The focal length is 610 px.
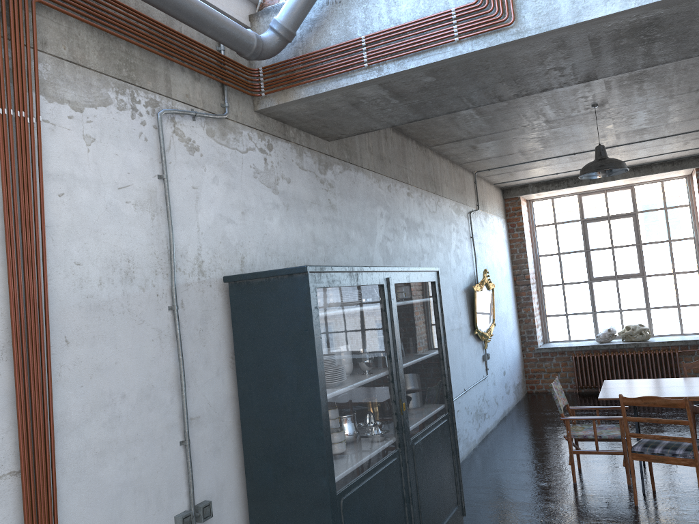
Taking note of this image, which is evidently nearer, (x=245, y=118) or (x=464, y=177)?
(x=245, y=118)

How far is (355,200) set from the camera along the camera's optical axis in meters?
5.43

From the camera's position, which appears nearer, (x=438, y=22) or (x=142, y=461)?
(x=142, y=461)

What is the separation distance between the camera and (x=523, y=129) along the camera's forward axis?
7232 millimetres

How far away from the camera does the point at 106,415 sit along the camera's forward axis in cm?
273

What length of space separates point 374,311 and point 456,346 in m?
3.82

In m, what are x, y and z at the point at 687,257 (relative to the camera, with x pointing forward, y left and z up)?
(10.97, -6.12, 0.08)

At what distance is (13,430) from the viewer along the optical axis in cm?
233

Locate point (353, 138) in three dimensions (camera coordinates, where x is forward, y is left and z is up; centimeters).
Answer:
(557, -4, 113)

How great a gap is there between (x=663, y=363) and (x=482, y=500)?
591cm

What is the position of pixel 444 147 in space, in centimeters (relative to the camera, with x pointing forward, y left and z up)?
(773, -122, 147)

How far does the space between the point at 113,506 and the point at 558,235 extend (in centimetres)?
1070

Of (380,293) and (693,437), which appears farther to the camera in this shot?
(693,437)

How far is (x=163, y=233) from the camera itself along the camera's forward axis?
10.5 ft

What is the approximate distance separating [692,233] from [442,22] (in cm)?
998

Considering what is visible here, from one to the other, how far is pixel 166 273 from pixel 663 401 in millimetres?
4320

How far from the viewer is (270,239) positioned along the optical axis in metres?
4.11

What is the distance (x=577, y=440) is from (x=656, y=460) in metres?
1.36

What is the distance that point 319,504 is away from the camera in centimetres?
326

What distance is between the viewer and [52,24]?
2.72 metres

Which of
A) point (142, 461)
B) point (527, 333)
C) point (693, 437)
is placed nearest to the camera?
point (142, 461)

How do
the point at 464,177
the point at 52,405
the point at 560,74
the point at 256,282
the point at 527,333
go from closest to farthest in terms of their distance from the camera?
the point at 52,405
the point at 256,282
the point at 560,74
the point at 464,177
the point at 527,333

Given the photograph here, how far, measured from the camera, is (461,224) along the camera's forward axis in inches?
338
